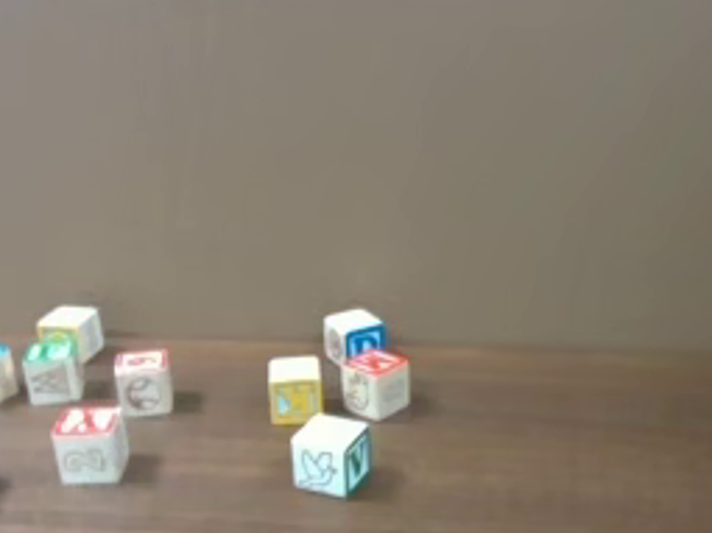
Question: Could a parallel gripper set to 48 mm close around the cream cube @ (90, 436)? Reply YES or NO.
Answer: YES.

